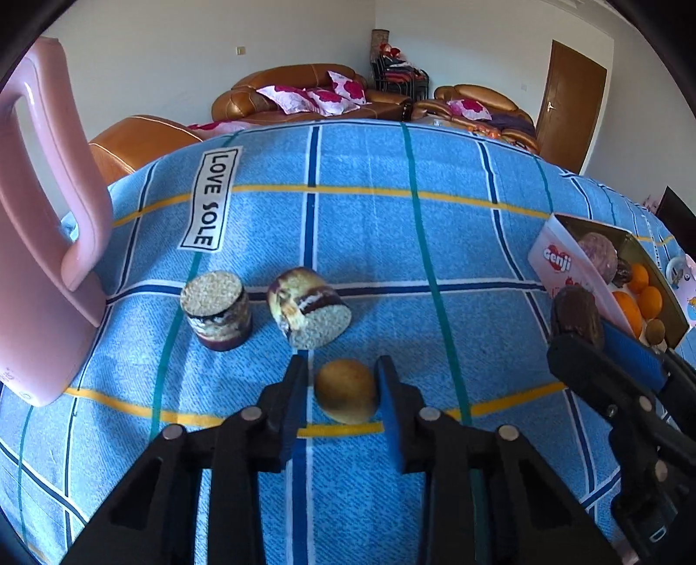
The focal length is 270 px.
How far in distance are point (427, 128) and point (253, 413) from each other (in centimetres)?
25.6

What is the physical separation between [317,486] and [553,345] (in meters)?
0.111

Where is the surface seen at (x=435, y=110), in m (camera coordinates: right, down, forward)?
(1.098, -2.172, 2.382)

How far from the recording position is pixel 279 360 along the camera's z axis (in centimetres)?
12.9

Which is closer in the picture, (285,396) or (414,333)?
(285,396)

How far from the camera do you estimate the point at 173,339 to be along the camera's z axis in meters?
0.129

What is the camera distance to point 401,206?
0.610 ft

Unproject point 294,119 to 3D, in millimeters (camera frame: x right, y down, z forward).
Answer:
(-303, -1178, 1463)

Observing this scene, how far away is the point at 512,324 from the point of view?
0.466 feet

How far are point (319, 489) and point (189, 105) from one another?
2.421 meters

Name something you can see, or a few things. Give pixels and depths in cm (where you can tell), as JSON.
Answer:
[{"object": "matt woven cloth", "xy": [370, 226], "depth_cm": 17.9}, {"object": "glossy pink plastic kettle", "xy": [39, 278]}, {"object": "small yellow-brown round fruit", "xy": [346, 390], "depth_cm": 9.9}]

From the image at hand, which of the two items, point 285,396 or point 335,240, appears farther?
point 335,240

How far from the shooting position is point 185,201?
174 millimetres

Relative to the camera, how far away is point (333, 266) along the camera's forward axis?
0.549 feet

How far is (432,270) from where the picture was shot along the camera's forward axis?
0.168 m

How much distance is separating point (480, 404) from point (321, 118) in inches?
78.57

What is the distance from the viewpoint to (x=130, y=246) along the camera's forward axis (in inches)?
6.66
